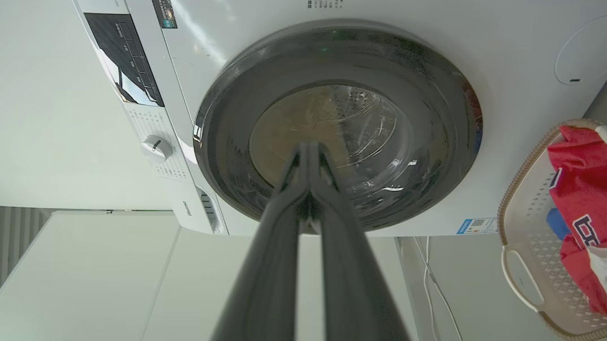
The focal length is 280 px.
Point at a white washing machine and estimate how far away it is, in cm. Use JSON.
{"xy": [407, 50], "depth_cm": 35.8}
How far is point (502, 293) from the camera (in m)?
0.759
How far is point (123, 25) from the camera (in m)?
0.392
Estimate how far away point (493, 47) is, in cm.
40.3
